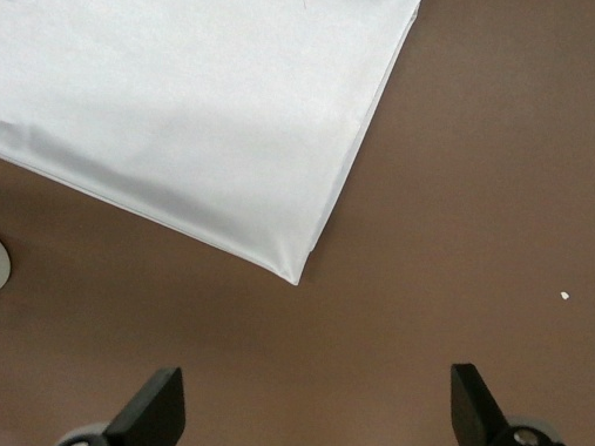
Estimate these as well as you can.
Robot, how far are your fingertips from the cloth @ <188, 72> (m)? 0.420
